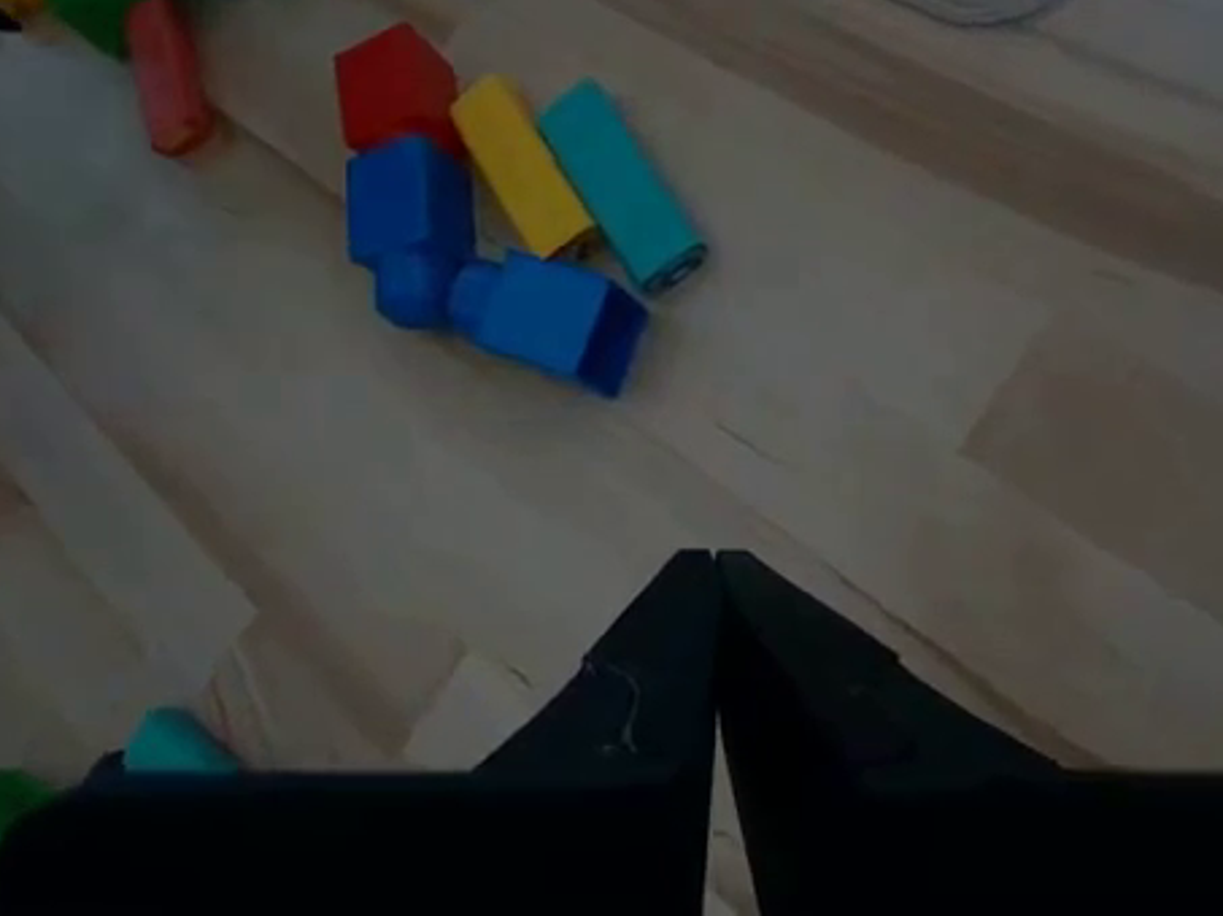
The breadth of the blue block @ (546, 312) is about 3.2 cm.
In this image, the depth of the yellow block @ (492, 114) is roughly 30.1 cm.
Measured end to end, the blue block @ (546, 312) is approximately 5.9 cm.
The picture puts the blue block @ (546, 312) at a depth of 26.0 cm.
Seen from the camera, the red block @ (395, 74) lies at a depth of 30.0 cm.
